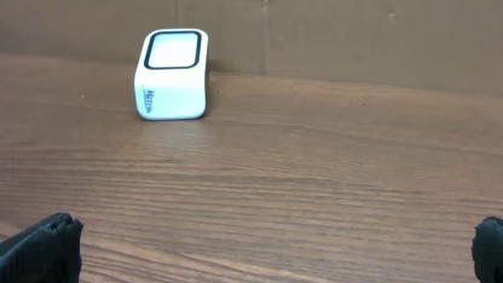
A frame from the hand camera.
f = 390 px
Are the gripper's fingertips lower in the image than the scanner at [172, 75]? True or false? true
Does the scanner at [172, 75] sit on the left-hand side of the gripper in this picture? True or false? true
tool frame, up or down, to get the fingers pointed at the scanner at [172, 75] down
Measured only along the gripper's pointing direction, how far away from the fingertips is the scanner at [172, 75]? about 15.4 inches
